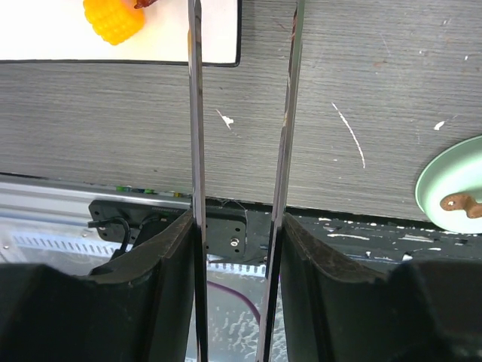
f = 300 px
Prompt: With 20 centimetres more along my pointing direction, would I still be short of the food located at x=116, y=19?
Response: nope

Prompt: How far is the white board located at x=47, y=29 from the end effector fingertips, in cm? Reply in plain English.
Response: It's 21.9 centimetres.

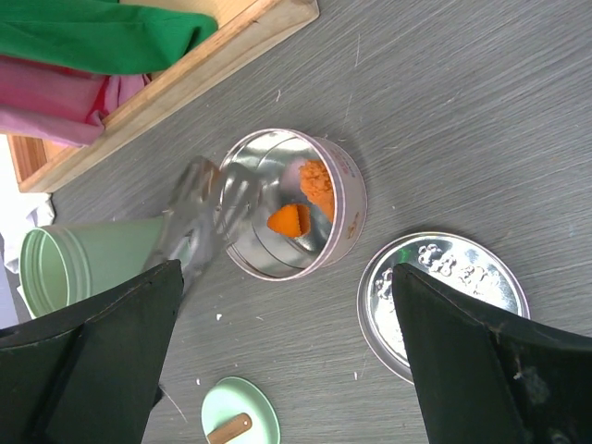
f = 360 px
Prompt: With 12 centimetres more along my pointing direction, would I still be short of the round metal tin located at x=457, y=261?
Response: nope

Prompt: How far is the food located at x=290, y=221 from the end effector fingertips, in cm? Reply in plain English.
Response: It's 21.4 centimetres.

